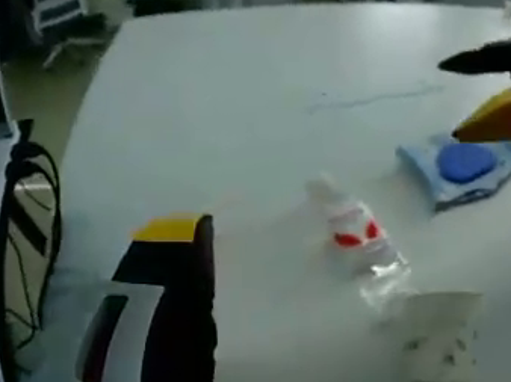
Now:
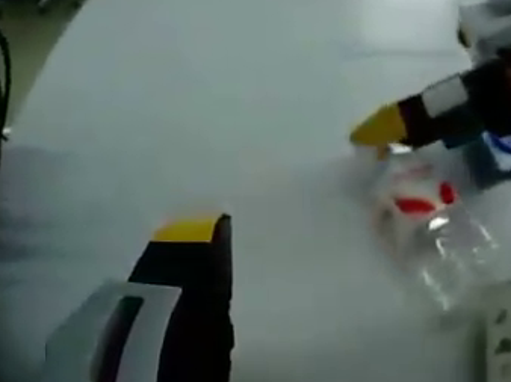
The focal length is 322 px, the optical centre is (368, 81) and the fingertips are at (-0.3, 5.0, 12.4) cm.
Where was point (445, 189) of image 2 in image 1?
[370, 226]
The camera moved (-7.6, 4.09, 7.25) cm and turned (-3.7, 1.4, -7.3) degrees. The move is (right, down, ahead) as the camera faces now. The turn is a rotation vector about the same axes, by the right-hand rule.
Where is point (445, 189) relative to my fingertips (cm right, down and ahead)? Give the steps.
Match in image 1: (370, 226)
Lens distortion: noticeable, but triangulation still works here
Without the rotation = (370, 226) rotated by (3.7, -1.4, 7.3) degrees = (346, 200)
Shift in x = 346 - 445 = -99 px
Pixels from centre = 346 - 368 = -22 px
Depth = (focal length · move right - pixels from centre · move ahead) / shift = (322 · (-7.6) - (-22) · 7.25) / (-99) = (-2447.2 - (-159.5)) / (-99) = -2287.7 / (-99) = 23.1 cm
Right of the camera ≈ 5.8 cm
Down from the camera ≈ 8.2 cm
Offset = (right, down, depth) - fingertips = (5.8, 8.2, 23.1) - (-0.3, 5.0, 12.4) = (6.1, 3.2, 10.7) cm
Would closing now pinch that exact spot? no
